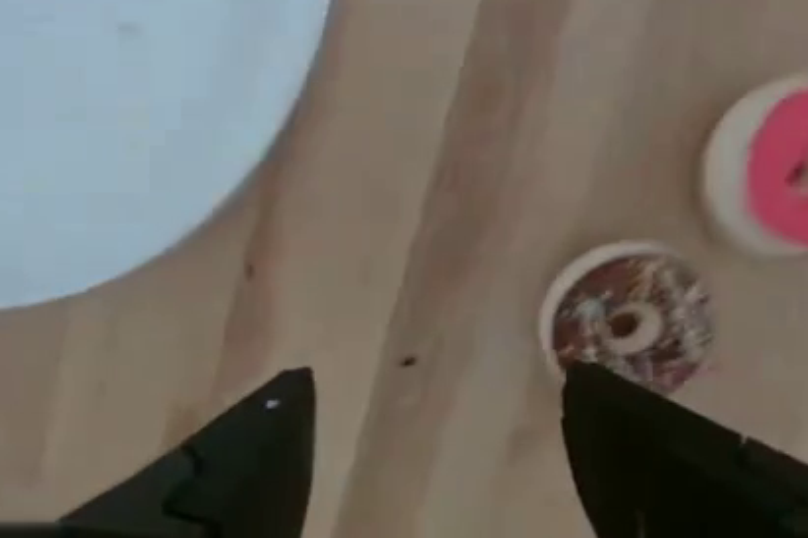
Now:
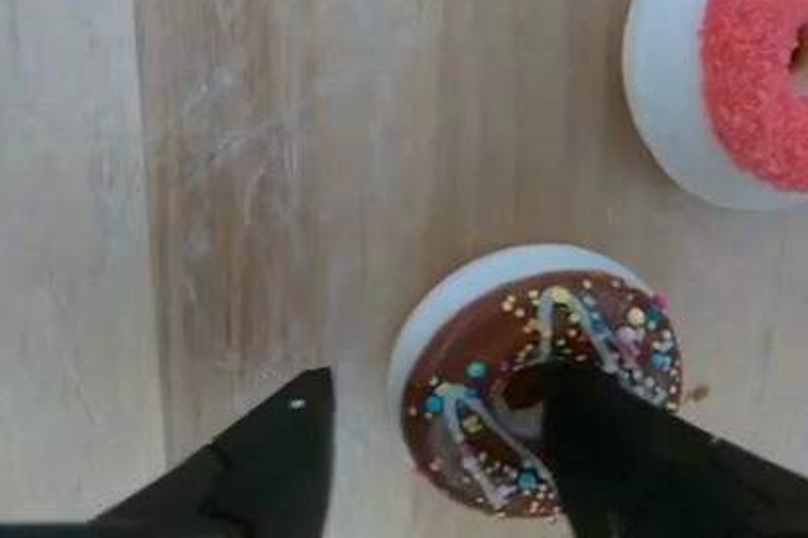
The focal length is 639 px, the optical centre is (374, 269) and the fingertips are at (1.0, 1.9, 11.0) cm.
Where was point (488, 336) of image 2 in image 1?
[615, 279]
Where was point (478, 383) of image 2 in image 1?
[606, 303]
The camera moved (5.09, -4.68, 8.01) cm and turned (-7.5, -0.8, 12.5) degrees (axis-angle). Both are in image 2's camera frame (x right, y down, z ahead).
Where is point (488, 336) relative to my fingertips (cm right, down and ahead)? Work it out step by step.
Match in image 1: (615, 279)
Lens distortion: small
With the camera's turn undone = (615, 279) rotated by (7.5, 0.8, -12.5) degrees = (615, 141)
Disparity in y = 141 - 336 = -195 px
Pixels from centre = 141 - 269 = -128 px
Depth = (focal length * move down - pixels from centre * move ahead) / disparity = (639 * (-4.68) - (-128) * 8.01) / (-195) = (-2990.52 - (-1025.28)) / (-195) = -1965.24 / (-195) = 10.1 cm
Right of the camera = (x - centre x) * depth / focal length = (488 - 374) * 10.1 / 639 = 1.8 cm
Down from the camera = (y - centre y) * depth / focal length = (336 - 269) * 10.1 / 639 = 1.1 cm
Offset = (right, down, depth) - fingertips = (1.8, 1.1, 10.1) - (1.0, 1.9, 11.0) = (0.8, -0.8, -0.9) cm
Between the fingers? maybe
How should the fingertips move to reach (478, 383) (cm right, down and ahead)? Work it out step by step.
Match in image 1: (606, 303)
Lens distortion: small
With the camera's turn undone = (606, 303) rotated by (7.5, 0.8, -12.5) degrees = (610, 167)
Disparity in y = 167 - 383 = -216 px
Pixels from centre = 167 - 269 = -102 px
Depth = (focal length * move down - pixels from centre * move ahead) / disparity = (639 * (-4.68) - (-102) * 8.01) / (-216) = (-2990.52 - (-817.02)) / (-216) = -2173.5 / (-216) = 10.1 cm
Right of the camera = (x - centre x) * depth / focal length = (478 - 374) * 10.1 / 639 = 1.6 cm
Down from the camera = (y - centre y) * depth / focal length = (383 - 269) * 10.1 / 639 = 1.8 cm
Offset = (right, down, depth) - fingertips = (1.6, 1.8, 10.1) - (1.0, 1.9, 11.0) = (0.6, -0.1, -0.9) cm
Between the fingers? yes
